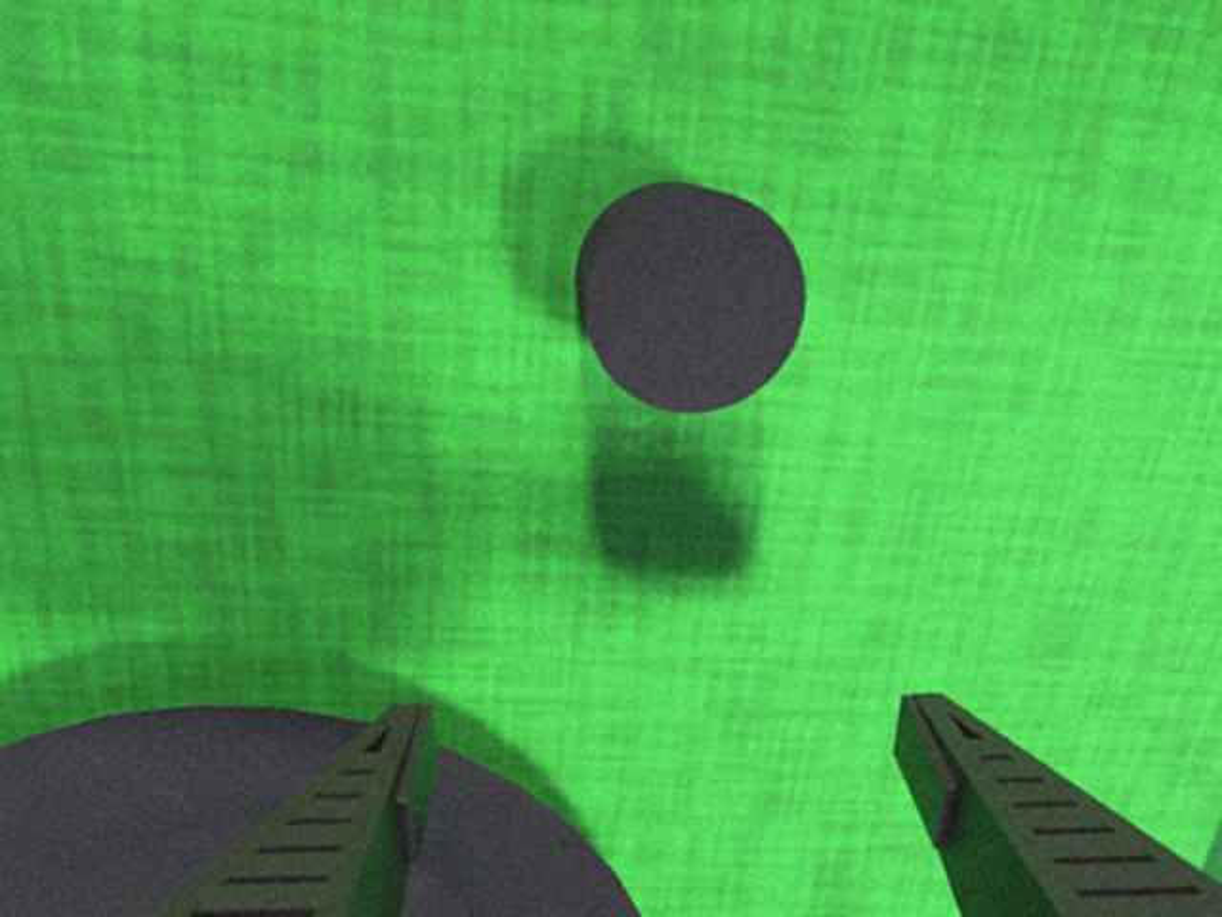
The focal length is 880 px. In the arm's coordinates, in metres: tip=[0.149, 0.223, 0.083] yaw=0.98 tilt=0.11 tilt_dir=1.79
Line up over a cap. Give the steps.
Cap: at (690, 297)
Going straight down, the gripper lands at: (637, 608)
Offset right in the image ~ 0.005 m
Offset up in the image ~ 0.070 m
Image right, in the arm's axes = (cos(yaw), sin(yaw)) = (cos(0.98), sin(0.98)) = (0.557, 0.830)
Image up, in the arm's axes = (-sin(yaw), cos(yaw)) = (-0.830, 0.557)
Move = offset right * image right + offset up * image up = 0.005 * (0.557, 0.830) + 0.070 * (-0.830, 0.557) = (-0.055, 0.043) m
Target = tip + move = (0.149, 0.223) + (-0.055, 0.043) = (0.094, 0.266) m
Distance to move = sqrt((-0.055)**2 + 0.043**2) = 0.070 m
Lined up to begin with (within 0.02 m)? 0.070 >= 0.02, so no
